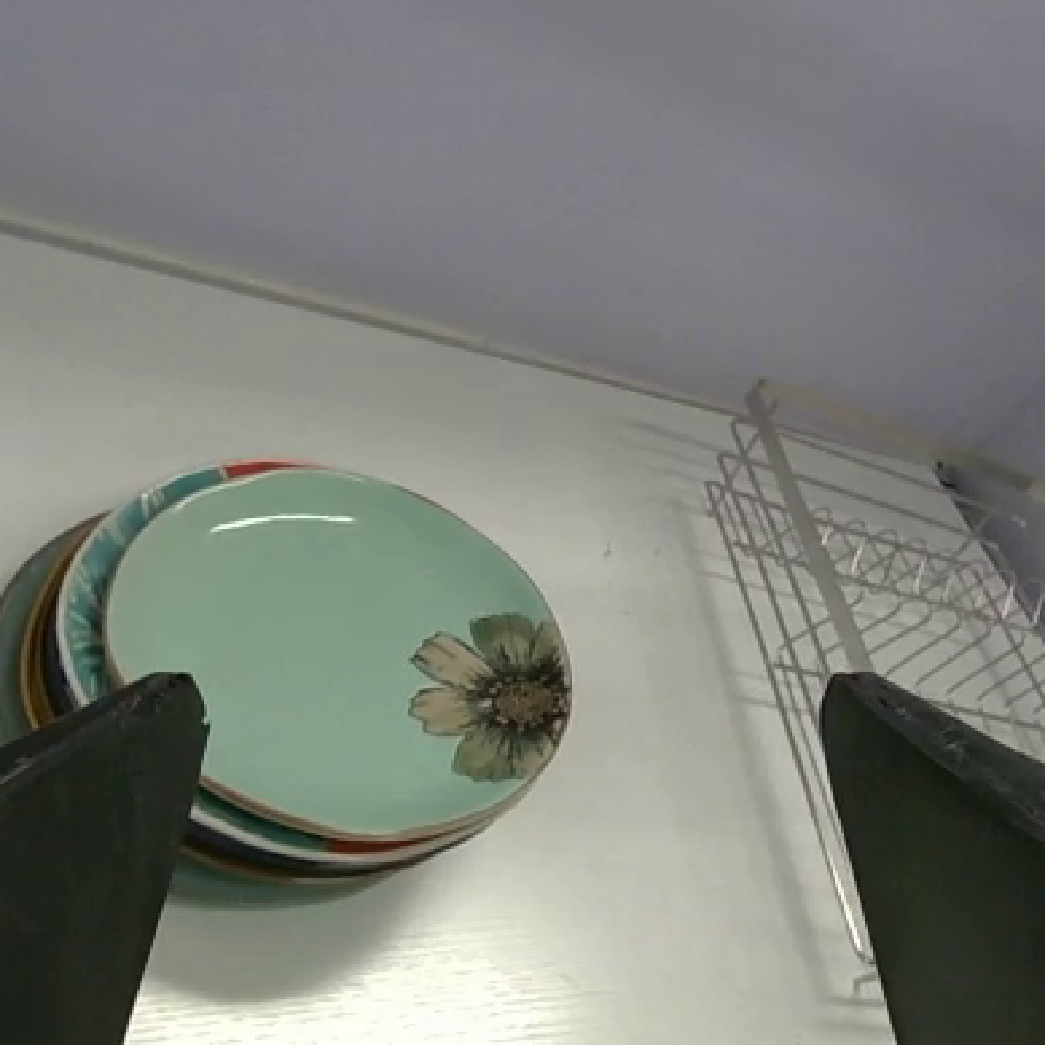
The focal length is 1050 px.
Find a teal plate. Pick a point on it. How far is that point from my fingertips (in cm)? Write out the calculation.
Where the fingertips would meet: at (509, 691), depth ≈ 14.9 cm
Teal plate: at (372, 654), depth ≈ 48.4 cm
Forward = object depth − fingertip depth = 48.4 − 14.9 = 33.5 cm
Right of the fingertips ≈ -7.6 cm
Down from the fingertips ≈ 1.9 cm
Total distance = √(forward² + right² + down²) = √(33.5² + (-7.6)² + 1.9²) = 34.4 cm
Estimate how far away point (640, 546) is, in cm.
71.1
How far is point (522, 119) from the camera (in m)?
0.706
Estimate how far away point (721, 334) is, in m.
0.893
